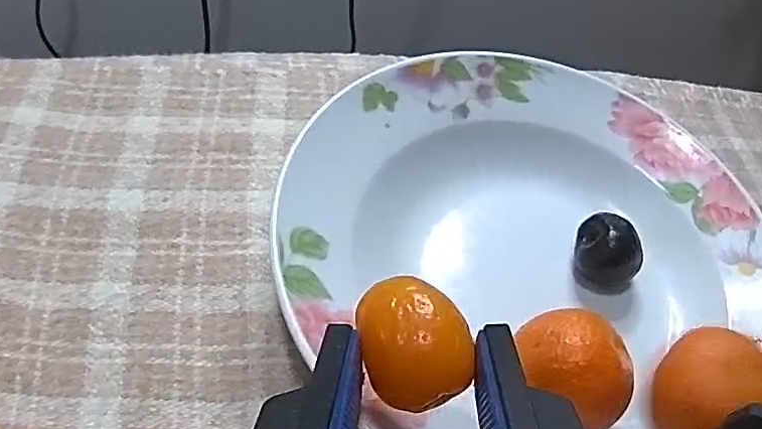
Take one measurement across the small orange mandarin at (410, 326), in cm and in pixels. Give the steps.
Physical span ≈ 2.8 cm
Edges: (396, 276), (434, 408)
Span in the image = sqrt((434 - 396)^2 + (408 - 276)^2) = 137 px
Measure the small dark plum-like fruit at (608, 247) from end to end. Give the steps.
Physical span ≈ 2.9 cm
Edges: (608, 211), (608, 294)
Span in the image = 294 - 211 = 83 px
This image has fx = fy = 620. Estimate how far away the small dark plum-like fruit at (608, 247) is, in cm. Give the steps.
Depth = focal length * physical span / span in the image = 620 * 2.9 / 83 = 21.7 cm
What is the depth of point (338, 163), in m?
0.19
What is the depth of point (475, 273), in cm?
20.2
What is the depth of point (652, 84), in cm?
32.5
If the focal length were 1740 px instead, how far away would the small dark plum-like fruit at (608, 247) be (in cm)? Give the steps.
Depth = focal length * physical span / span in the image = 1740 * 2.9 / 83 = 60.8 cm
